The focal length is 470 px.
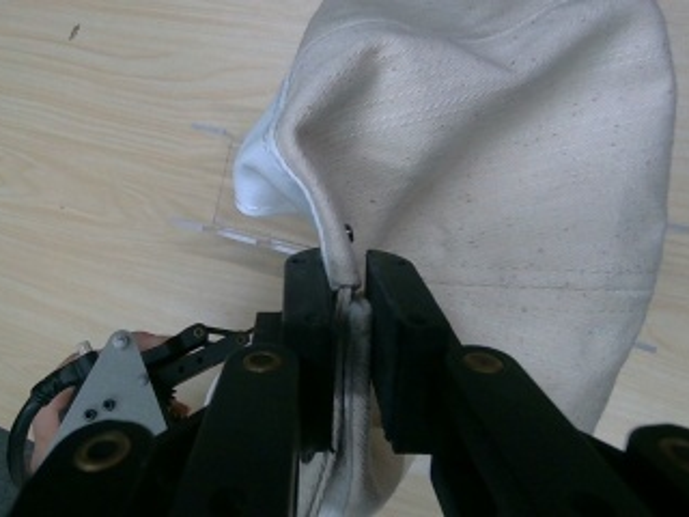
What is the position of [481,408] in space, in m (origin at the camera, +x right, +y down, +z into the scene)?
(0.018, 0.020, 0.063)

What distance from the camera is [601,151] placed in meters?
0.16

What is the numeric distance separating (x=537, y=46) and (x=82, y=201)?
1.244 feet

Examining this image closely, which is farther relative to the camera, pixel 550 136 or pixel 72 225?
pixel 72 225

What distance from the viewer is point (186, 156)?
370 mm

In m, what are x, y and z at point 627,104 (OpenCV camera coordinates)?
(0.090, -0.049, 0.157)

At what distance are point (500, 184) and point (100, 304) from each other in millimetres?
366

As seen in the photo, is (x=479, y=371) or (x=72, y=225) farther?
(x=72, y=225)

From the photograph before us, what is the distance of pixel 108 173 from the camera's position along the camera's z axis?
0.39m

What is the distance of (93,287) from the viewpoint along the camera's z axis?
1.298 feet

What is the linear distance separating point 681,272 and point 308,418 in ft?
1.06

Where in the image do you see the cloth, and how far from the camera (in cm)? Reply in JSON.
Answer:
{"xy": [517, 162], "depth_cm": 15.3}

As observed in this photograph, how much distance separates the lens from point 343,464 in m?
0.09

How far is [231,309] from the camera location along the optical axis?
0.37 meters

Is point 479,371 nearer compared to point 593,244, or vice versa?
point 479,371

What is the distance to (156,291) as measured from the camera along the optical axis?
1.262ft

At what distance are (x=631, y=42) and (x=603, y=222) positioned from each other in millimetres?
57

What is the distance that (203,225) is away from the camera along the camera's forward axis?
0.37 metres
